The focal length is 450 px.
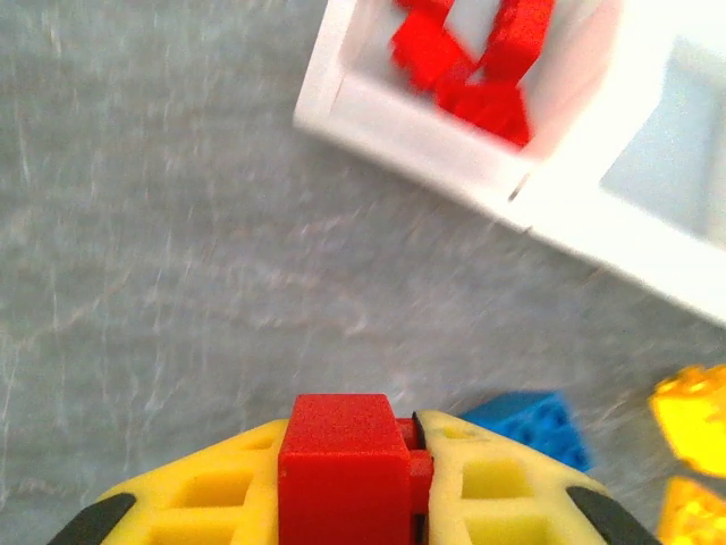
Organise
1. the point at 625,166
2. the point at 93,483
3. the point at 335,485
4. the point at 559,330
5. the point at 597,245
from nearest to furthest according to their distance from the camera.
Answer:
the point at 335,485, the point at 93,483, the point at 597,245, the point at 559,330, the point at 625,166

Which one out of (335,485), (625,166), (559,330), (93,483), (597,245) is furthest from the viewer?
(625,166)

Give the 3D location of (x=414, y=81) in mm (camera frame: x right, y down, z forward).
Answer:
(29, -97, 223)

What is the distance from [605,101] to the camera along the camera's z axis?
0.172 m

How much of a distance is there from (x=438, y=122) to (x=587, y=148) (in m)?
0.062

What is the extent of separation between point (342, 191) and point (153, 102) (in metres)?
0.101

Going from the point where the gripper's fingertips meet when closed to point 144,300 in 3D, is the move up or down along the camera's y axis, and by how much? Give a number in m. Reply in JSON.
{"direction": "up", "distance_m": 0.023}

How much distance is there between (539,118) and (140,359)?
0.220 metres

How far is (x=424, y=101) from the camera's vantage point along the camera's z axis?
240 millimetres

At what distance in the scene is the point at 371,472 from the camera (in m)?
0.066

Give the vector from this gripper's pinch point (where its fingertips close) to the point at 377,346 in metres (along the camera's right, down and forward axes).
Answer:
(0.008, -0.001, 0.114)

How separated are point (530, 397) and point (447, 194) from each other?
0.108 metres

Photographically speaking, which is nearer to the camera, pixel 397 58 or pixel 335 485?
pixel 335 485

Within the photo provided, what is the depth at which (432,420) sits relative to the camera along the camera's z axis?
3.44 inches

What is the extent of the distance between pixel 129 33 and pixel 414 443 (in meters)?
0.241

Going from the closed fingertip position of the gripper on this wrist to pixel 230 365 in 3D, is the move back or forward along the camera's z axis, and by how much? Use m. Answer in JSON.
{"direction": "forward", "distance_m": 0.100}

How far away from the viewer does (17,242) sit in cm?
18.9

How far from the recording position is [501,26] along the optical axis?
0.234 metres

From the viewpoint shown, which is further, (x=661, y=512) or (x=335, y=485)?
(x=661, y=512)

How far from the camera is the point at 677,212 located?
25.9 cm

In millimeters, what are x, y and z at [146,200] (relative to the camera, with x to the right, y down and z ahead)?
(-97, -34, 204)

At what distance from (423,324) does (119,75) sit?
0.191m

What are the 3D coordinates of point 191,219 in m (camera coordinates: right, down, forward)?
(-0.077, -0.025, 0.206)

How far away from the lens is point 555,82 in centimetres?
22.4

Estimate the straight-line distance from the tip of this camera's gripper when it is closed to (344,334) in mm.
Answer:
113

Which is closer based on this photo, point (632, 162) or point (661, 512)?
point (661, 512)

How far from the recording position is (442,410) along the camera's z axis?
206 millimetres
